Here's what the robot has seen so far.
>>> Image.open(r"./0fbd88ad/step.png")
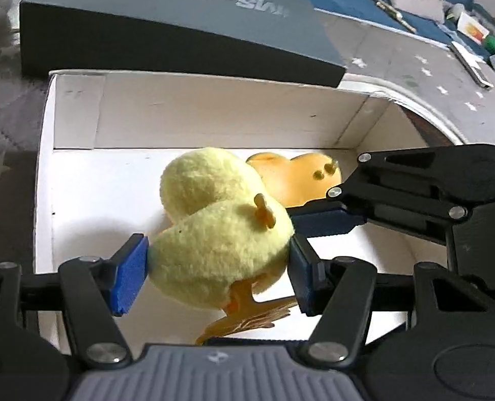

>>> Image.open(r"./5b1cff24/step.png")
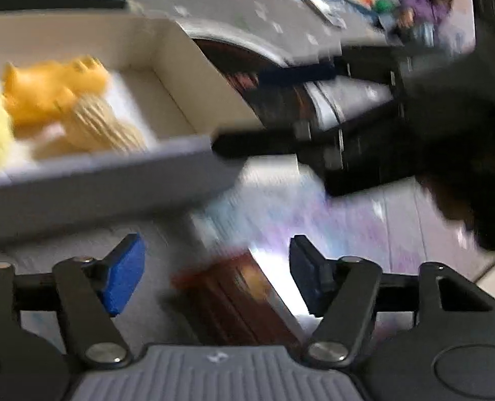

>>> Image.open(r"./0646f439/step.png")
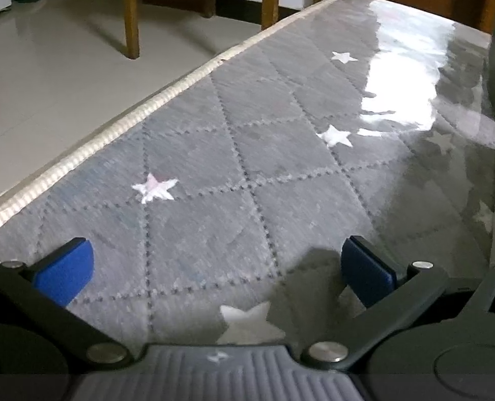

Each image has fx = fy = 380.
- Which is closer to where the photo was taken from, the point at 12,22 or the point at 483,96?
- The point at 483,96
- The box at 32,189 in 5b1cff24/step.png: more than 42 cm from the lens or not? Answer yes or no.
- No
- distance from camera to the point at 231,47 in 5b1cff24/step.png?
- Roughly 49.6 cm
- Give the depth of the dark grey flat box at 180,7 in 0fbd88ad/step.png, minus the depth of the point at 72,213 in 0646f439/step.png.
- 10.6 cm
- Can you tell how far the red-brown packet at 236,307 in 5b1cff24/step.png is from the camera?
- Roughly 21.7 cm
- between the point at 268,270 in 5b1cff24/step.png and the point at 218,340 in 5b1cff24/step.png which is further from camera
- The point at 268,270 in 5b1cff24/step.png
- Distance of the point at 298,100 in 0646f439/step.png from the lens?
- Roughly 25.3 cm
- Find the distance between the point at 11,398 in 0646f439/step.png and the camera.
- Roughly 4.4 cm
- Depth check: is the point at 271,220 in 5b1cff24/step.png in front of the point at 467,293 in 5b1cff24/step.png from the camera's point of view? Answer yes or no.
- No
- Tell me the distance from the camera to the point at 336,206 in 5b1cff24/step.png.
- Roughly 35.1 cm
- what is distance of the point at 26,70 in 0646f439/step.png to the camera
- Roughly 166.2 cm
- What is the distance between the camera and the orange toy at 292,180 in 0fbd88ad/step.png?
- Roughly 23.1 cm
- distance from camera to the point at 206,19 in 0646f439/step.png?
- Roughly 220.2 cm
